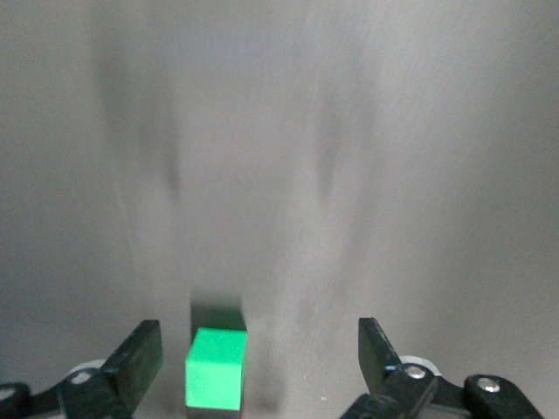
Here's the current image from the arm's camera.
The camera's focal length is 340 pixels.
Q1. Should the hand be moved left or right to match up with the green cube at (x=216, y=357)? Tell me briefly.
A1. Left, as far as I can tell.

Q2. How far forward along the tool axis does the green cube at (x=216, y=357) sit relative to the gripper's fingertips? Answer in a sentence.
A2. That'd be 4.4cm.

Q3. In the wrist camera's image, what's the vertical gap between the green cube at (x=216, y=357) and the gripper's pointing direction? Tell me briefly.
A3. Approximately 3.2cm down.

